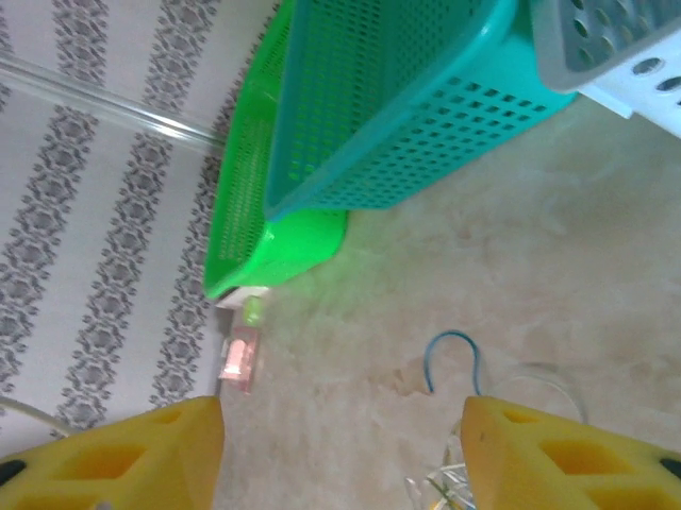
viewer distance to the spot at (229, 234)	0.604 m
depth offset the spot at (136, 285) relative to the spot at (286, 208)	0.444 m
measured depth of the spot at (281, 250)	0.401 m
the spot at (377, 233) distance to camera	0.394 m
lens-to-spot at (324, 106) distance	0.402 m
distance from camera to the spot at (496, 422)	0.076 m
